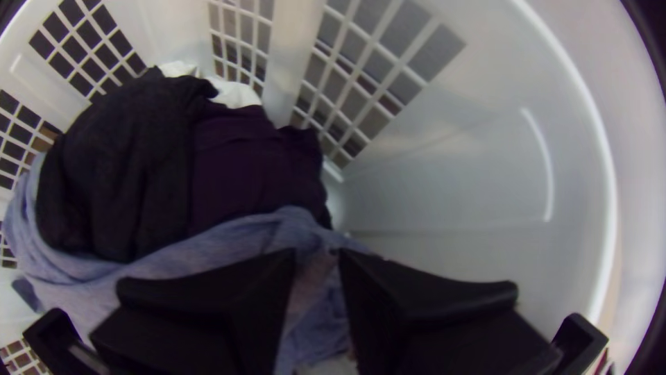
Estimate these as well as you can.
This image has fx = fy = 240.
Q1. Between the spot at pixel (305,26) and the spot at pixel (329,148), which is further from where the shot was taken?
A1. The spot at pixel (329,148) is the farther one.

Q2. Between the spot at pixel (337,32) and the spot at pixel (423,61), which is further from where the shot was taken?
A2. The spot at pixel (337,32) is the farther one.

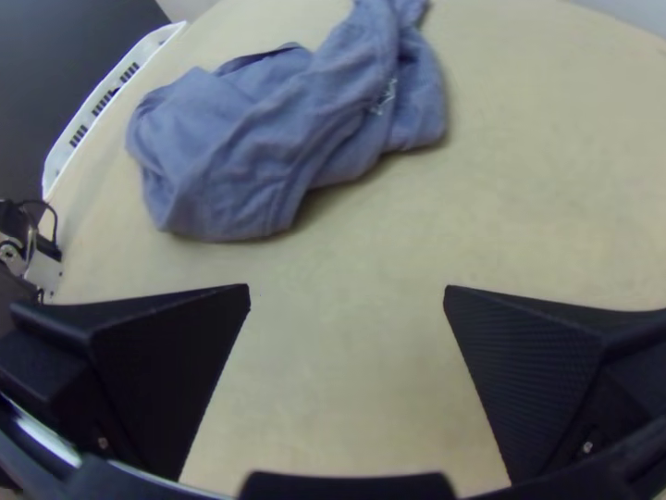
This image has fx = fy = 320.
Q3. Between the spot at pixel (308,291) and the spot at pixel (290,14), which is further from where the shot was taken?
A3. The spot at pixel (290,14) is the farther one.

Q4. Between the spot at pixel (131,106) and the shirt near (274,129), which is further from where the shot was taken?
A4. The spot at pixel (131,106) is the farther one.

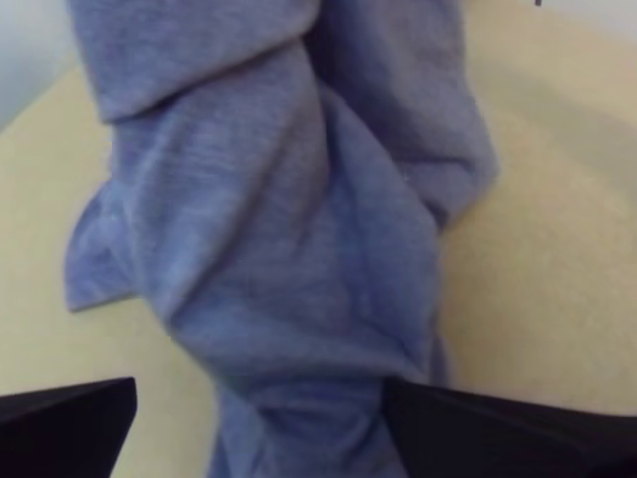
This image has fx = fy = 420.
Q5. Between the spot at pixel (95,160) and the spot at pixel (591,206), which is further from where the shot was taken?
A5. The spot at pixel (95,160) is the farther one.

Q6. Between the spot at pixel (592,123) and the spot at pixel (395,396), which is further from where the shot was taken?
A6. The spot at pixel (592,123) is the farther one.

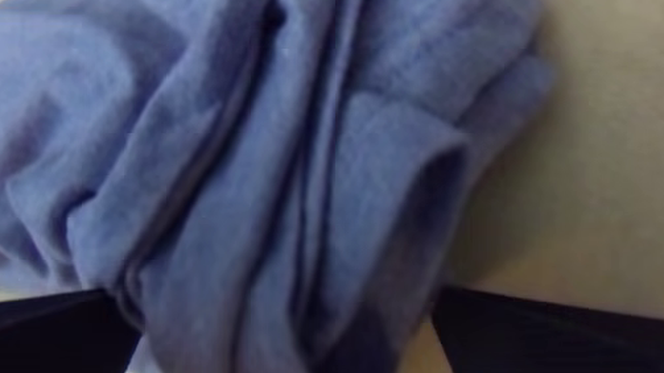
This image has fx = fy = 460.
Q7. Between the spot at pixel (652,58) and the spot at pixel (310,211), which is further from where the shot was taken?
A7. The spot at pixel (652,58) is the farther one.

